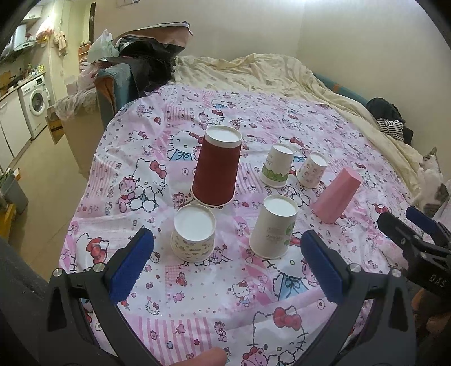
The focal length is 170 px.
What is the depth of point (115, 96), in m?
0.40
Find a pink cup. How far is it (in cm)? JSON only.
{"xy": [332, 202], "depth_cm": 30.3}
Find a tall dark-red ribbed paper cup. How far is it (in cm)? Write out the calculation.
Position in the image: (215, 178)
Opposite edges: (198, 162), (237, 170)
Size in the image = √((237 - 198)² + (170 - 162)²) = 40 px
Real size ≈ 6.6 cm
Depth = focal length · real size / size in the image = 170 · 6.6 / 40 = 28.1 cm
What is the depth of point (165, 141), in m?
0.41
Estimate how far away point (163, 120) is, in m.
0.51
